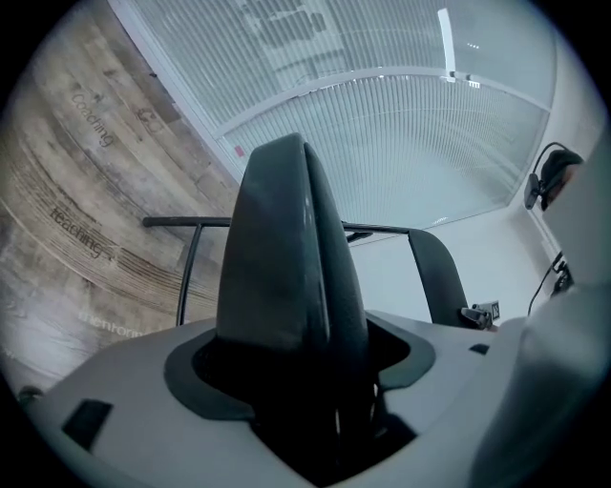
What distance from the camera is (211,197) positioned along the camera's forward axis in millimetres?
460

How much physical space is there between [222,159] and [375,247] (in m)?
1.245

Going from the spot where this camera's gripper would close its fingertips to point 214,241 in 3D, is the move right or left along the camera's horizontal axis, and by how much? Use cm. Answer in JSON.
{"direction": "left", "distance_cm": 31.9}

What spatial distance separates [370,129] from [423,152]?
335mm

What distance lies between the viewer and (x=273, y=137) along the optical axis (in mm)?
502

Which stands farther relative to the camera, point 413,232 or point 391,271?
point 391,271

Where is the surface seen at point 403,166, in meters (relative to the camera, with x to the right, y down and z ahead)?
(0.510, -0.402, 0.618)

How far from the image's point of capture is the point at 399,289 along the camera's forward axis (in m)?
1.018

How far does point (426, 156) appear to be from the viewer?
55.8 cm

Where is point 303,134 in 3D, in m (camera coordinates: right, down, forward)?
(-0.011, -0.437, 0.501)

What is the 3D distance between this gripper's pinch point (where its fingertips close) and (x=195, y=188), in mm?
525

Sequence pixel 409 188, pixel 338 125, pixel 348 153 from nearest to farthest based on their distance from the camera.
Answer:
pixel 338 125 → pixel 348 153 → pixel 409 188

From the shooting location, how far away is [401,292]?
3.296 feet

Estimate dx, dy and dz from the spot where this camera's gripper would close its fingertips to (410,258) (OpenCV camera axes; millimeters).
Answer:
(885, 84, 955)

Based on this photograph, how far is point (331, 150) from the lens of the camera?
56.1 cm

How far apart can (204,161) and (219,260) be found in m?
0.381

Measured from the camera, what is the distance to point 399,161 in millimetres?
597

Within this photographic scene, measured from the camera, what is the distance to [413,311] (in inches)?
35.88

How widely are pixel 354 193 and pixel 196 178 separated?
2.467 ft

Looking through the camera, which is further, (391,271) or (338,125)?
(391,271)

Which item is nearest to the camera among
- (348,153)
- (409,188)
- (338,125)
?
(338,125)

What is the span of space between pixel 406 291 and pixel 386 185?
843 mm

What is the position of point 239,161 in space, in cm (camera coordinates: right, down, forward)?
(-29.9, -36.5, 56.2)

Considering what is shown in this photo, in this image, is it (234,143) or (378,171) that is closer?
(234,143)

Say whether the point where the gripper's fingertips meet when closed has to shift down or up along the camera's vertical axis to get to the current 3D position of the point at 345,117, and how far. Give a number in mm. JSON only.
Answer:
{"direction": "up", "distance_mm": 542}

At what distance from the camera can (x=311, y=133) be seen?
50.0cm

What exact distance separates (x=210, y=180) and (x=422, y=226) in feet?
4.804
